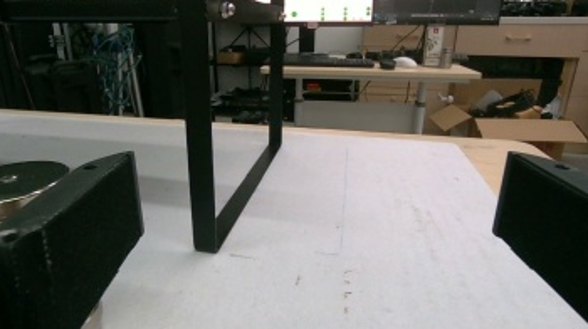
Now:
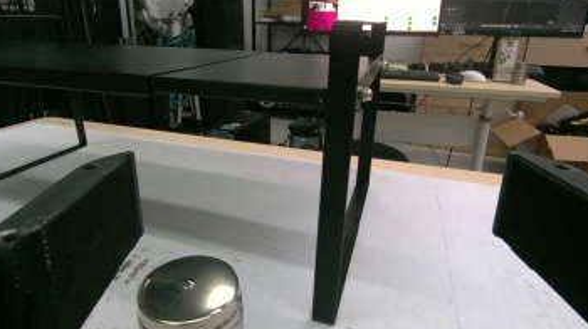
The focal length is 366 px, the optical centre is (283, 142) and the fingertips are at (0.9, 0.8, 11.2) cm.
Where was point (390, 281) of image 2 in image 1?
[284, 215]
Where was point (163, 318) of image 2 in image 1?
out of view
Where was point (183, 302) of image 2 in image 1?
out of view
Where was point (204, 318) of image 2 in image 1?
[20, 197]
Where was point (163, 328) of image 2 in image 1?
out of view
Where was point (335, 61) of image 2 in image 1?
out of view
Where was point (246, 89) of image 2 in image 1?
[108, 6]
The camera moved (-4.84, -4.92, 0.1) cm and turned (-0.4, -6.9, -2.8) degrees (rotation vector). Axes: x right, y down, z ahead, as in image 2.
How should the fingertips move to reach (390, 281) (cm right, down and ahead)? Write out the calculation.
Same point in image 1: (284, 215)
Lens distortion: small
Without the rotation = (284, 215) rotated by (0.4, 6.9, 2.8) degrees = (325, 214)
Disparity in y = 214 − 281 = -67 px
Pixels from centre = 214 − 142 = 72 px
Depth = (focal length × move down − pixels from centre × move ahead) ÷ disparity = (366 × (-4.92) − 72 × 0.1) ÷ (-67) = (-1800.72 − 7.2) ÷ (-67) = -1807.92 ÷ (-67) = 27.0 cm
Right of the camera = (x − centre x) × depth ÷ focal length = (390 − 283) × 27.0 ÷ 366 = 7.9 cm
Down from the camera = (y − centre y) × depth ÷ focal length = (281 − 142) × 27.0 ÷ 366 = 10.3 cm
Offset = (right, down, depth) − fingertips = (7.9, 10.3, 27.0) − (0.9, 0.8, 11.2) = (7.0, 9.5, 15.8) cm
Between the fingers? no
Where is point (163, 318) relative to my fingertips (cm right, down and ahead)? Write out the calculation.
Same point in image 1: out of view, so can't triangulate
Depth ≈ 13.0 cm
Right of the camera = (x − centre x) × depth ÷ focal length = (163 − 283) × 13.0 ÷ 366 = -4.3 cm
Down from the camera = (y − centre y) × depth ÷ focal length = (318 − 142) × 13.0 ÷ 366 = 6.3 cm
Offset = (right, down, depth) − fingertips = (-4.3, 6.3, 13.0) − (0.9, 0.8, 11.2) = (-5.2, 5.5, 1.8) cm
Between the fingers? no
